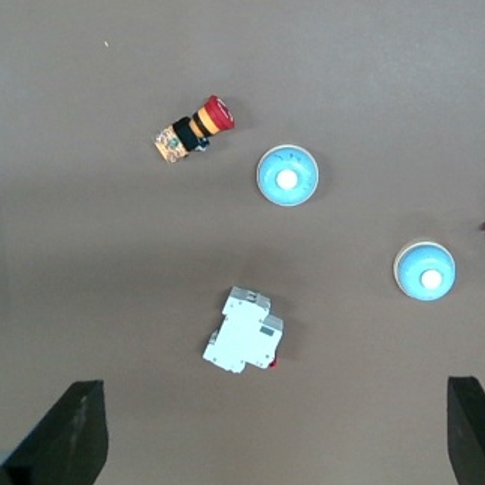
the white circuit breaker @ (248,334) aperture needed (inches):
2.4
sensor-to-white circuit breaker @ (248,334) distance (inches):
23.4
